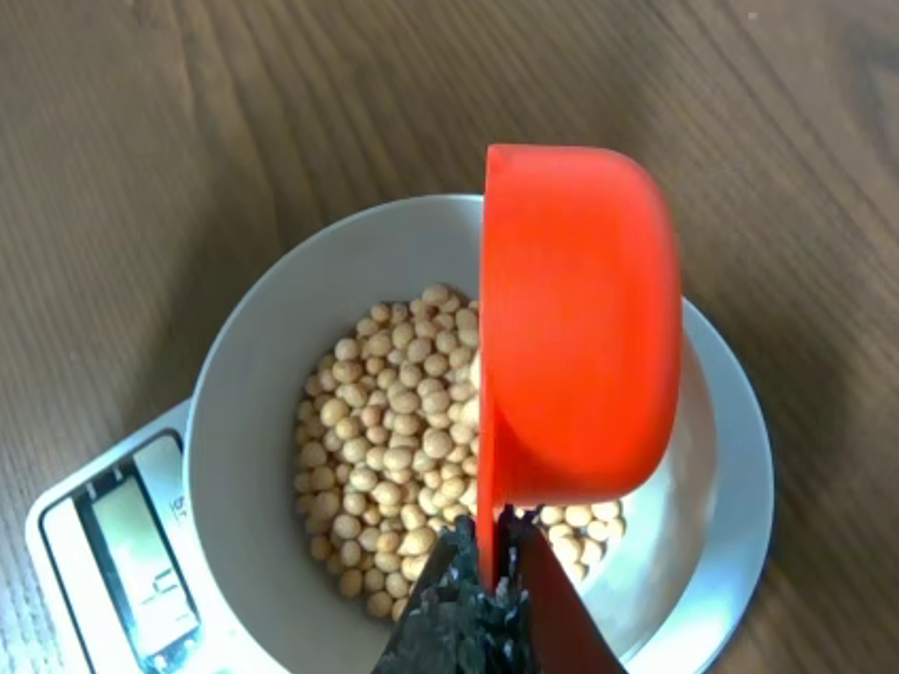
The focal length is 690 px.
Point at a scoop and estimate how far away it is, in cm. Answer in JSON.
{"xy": [577, 238], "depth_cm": 9.8}
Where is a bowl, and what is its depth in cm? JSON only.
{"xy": [403, 246], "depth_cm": 18.1}
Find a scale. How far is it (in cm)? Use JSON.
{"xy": [168, 664], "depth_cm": 20.4}
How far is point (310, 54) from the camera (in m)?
0.30
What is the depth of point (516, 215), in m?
0.10
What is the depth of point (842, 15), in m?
0.29
